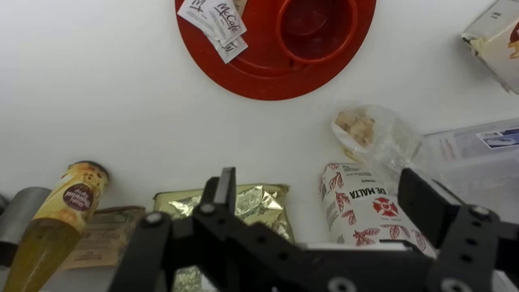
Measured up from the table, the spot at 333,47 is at 6.6 cm.
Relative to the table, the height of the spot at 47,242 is 16.3 cm.
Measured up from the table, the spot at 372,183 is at 6.1 cm.
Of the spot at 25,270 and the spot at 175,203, the spot at 175,203 is lower.
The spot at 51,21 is 0.0 cm above the table.
